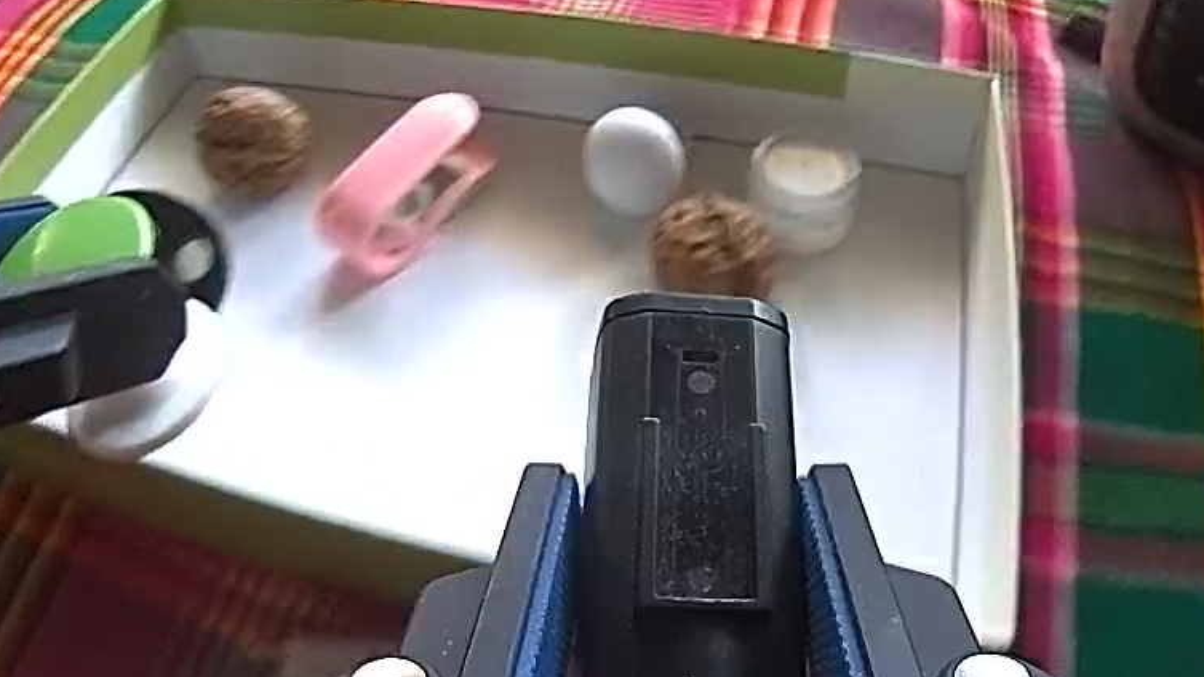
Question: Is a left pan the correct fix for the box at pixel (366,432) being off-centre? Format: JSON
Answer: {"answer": "yes"}

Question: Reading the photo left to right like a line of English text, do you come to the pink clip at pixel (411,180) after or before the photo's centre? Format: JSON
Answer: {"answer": "before"}

